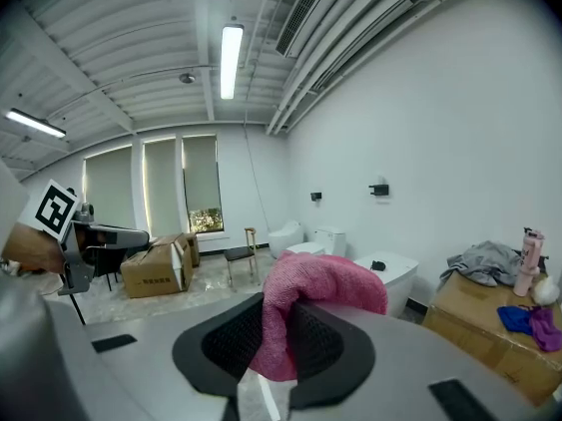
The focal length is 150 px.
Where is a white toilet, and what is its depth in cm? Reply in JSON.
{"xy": [291, 234], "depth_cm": 256.0}
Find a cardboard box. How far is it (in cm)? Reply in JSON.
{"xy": [161, 269], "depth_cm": 147.0}
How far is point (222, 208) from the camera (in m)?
2.993
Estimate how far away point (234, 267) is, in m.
2.353
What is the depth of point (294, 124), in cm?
259.9
